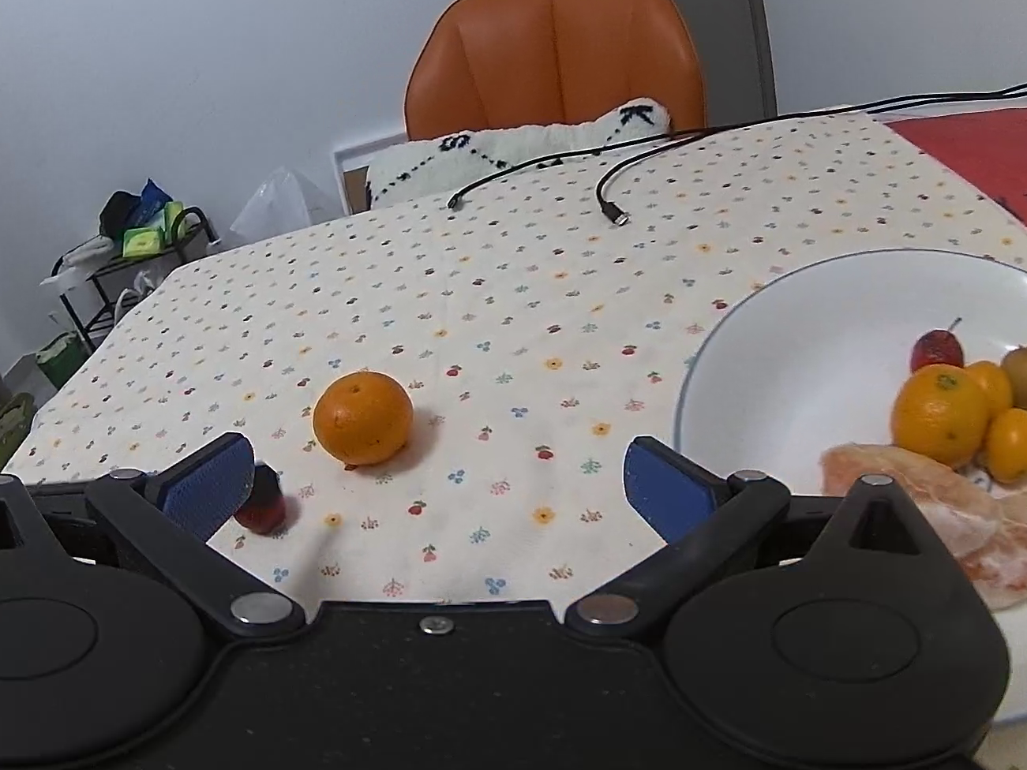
Which side of the red fruit @ column 934, row 348, left or right from the camera's view, is farther from the orange @ column 364, row 412 for a hand to reach in?
=> right
If I drag the orange @ column 364, row 412 straight away from the red fruit @ column 934, row 348, which way does it move in the image, left or right?
=> left
